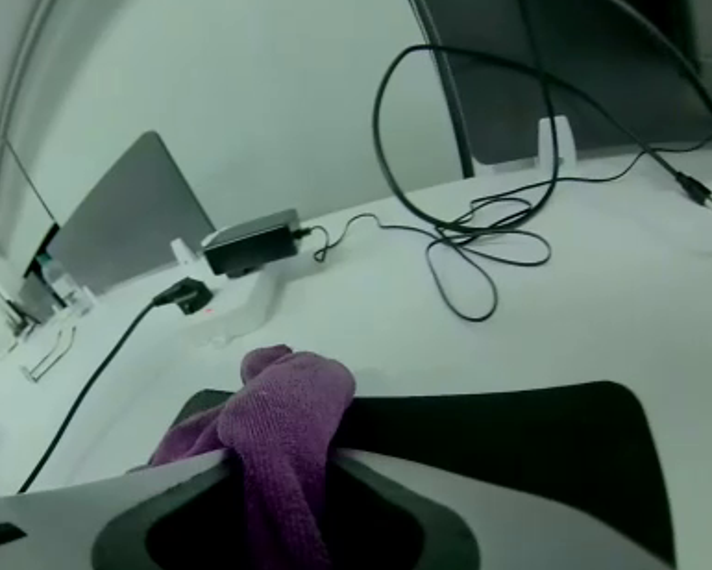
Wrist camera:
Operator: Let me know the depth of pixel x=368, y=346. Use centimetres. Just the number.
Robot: 17.7
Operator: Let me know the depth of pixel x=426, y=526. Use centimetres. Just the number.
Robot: 5.4
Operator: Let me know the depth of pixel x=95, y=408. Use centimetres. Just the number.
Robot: 19.8
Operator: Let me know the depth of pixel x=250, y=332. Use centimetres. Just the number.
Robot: 23.0
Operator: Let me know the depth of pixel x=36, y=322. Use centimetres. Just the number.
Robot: 98.8
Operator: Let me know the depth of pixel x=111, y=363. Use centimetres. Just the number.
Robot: 26.7
